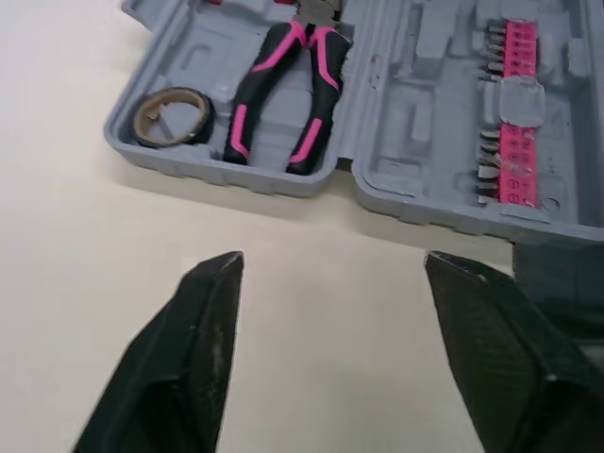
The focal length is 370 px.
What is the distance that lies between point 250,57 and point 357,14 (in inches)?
2.69

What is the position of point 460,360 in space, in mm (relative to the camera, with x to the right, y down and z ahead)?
(35, 30, 83)

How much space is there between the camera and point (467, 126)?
19.6 cm

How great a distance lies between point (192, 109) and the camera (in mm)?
205

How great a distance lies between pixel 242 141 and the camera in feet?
0.61

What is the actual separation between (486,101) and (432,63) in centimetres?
3.7

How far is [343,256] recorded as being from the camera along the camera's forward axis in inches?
6.97

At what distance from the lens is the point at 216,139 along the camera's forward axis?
20.2cm

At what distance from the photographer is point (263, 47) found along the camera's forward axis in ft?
0.69

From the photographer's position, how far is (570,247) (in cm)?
16.0

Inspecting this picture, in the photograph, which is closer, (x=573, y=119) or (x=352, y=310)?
(x=352, y=310)

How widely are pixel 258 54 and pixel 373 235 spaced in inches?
5.10

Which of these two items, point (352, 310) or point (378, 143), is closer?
point (352, 310)

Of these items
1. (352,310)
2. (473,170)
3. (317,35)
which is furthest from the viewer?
(317,35)

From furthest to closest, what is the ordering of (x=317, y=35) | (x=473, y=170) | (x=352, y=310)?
(x=317, y=35) → (x=473, y=170) → (x=352, y=310)

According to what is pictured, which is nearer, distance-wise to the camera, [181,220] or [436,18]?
[181,220]

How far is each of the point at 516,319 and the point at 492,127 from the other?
0.15 metres

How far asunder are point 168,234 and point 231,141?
0.06m

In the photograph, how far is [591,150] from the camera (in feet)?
0.59

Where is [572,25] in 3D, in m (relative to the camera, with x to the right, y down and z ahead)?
(0.157, -0.119, 0.216)

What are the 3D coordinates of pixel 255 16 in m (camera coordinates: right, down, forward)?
(-0.030, -0.133, 0.233)

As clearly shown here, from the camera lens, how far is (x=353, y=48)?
211 millimetres

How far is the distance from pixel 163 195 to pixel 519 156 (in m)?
0.18
